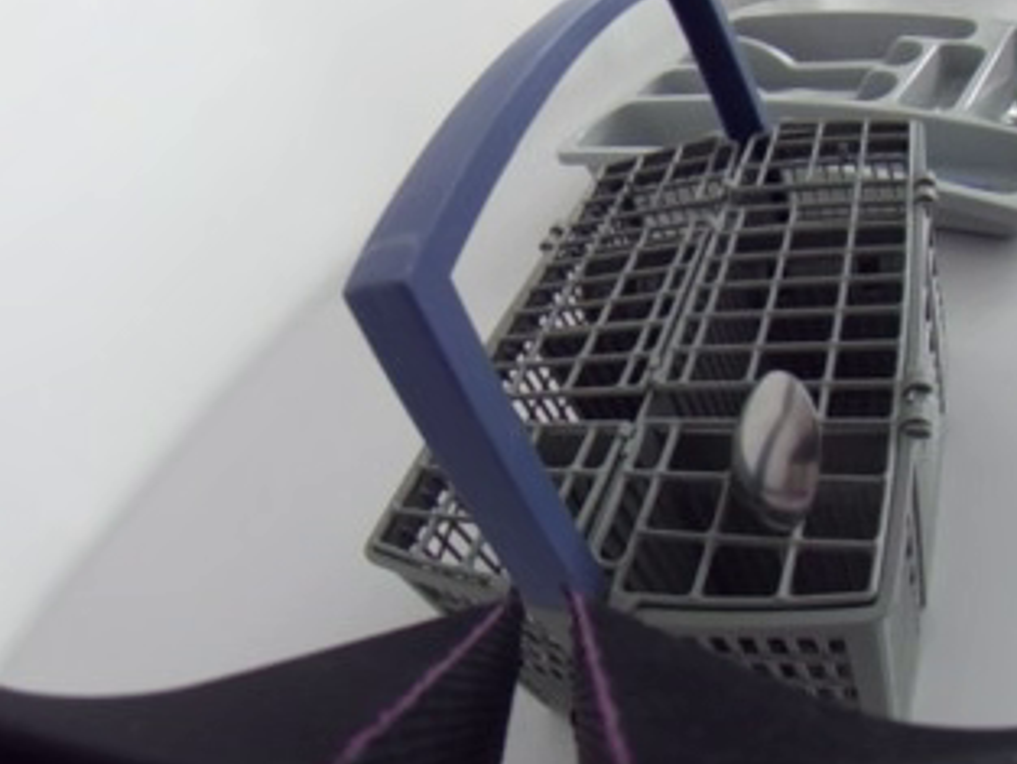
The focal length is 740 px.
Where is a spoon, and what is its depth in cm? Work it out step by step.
Position in the image: (778, 443)
Edge pixels: (776, 372), (776, 525)
Apparent span = 525 - 372 = 153 px
Real span ≈ 3.4 cm
Depth = focal length × real span / apparent span = 740 × 3.4 / 153 = 16.4 cm
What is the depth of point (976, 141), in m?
0.388
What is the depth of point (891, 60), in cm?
50.5
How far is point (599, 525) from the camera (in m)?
0.179
